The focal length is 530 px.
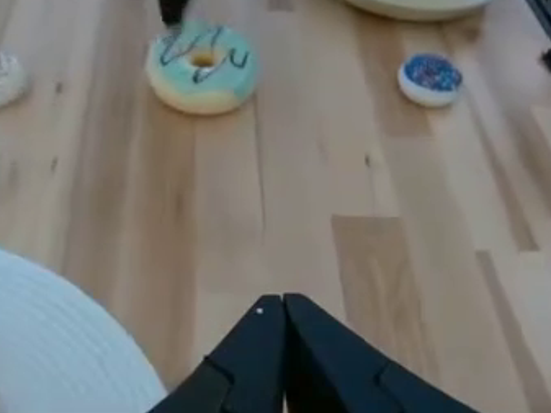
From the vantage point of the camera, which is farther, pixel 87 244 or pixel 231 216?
pixel 231 216

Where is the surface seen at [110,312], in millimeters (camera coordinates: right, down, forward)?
(-92, 59, 286)

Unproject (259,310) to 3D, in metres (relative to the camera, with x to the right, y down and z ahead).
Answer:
(-0.003, 0.019, 0.097)

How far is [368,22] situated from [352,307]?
28.8 centimetres

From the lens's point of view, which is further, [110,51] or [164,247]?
[110,51]

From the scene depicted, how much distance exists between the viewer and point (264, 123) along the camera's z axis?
391 millimetres

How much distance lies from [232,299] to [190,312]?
2.5 cm

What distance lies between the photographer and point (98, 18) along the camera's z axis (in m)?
0.446

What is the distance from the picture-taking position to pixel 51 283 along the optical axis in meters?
0.289

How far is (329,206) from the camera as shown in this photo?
35.2 centimetres

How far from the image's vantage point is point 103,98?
38.8cm

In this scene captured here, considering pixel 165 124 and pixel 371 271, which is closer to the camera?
pixel 371 271

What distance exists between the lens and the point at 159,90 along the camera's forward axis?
14.83 inches

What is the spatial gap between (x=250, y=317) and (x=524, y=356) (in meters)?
0.262

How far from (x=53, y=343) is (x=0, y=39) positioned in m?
0.275

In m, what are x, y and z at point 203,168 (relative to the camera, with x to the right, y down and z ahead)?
(-0.049, -0.025, 0.358)

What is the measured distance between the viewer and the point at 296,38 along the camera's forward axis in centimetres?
45.9

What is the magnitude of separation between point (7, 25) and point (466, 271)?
1.316 ft

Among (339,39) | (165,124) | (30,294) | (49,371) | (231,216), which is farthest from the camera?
(339,39)

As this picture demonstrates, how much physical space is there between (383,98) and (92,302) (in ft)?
0.880

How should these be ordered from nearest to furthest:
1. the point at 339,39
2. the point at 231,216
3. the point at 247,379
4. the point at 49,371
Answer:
1. the point at 247,379
2. the point at 49,371
3. the point at 231,216
4. the point at 339,39

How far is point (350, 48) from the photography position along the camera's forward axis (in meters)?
0.459

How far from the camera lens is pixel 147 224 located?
12.79 inches
